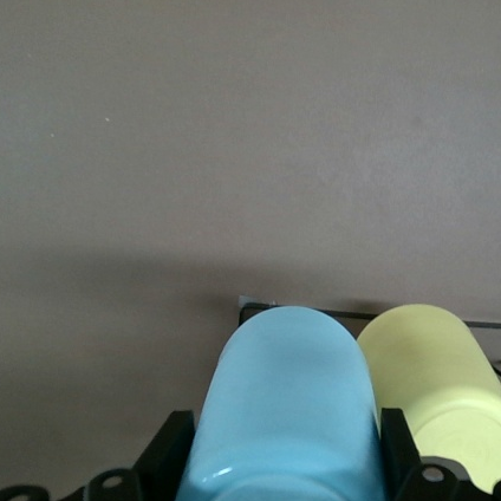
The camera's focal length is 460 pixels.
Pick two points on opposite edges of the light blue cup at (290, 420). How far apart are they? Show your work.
Real span ≈ 5.2 cm
Edges: (200, 420), (375, 420)
Apparent span = 375 − 200 = 175 px
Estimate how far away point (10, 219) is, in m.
0.326
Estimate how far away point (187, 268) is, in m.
0.334
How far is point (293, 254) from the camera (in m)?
0.336
